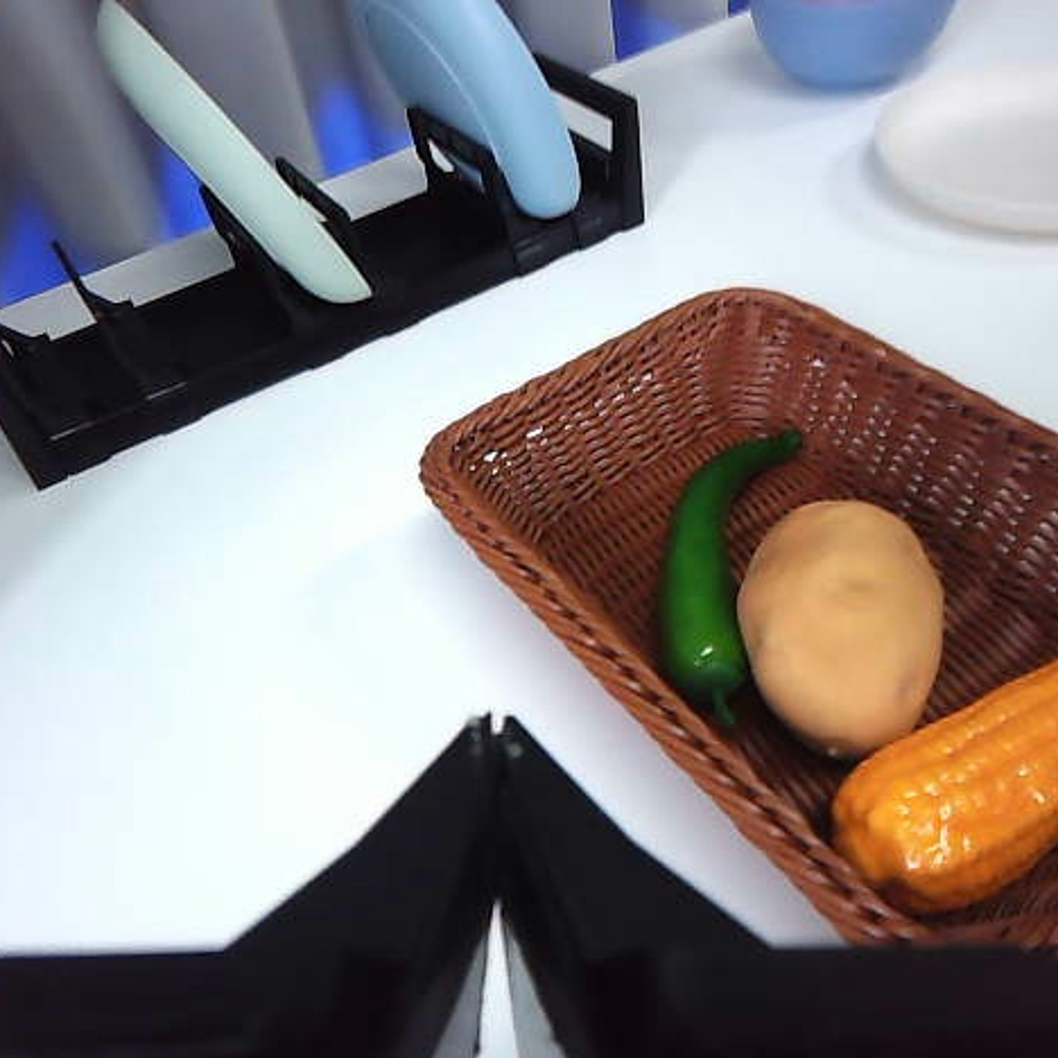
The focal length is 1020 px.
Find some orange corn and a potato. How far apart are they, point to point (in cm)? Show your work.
Orange corn: pixel (957, 808), depth ≈ 29.4 cm
Potato: pixel (842, 597), depth ≈ 33.5 cm
Gap in the image plane ≈ 6.1 cm
Depth gap = 33.5 - 29.4 = 4.1 cm
Distance = √(gap in the image plane² + depth gap²) = √(6.1² + 4.1²) = 7.3 cm
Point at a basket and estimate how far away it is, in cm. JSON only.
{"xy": [1056, 552], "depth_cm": 38.4}
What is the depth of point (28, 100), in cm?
67.4
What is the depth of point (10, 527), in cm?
54.6
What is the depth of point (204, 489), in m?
0.545
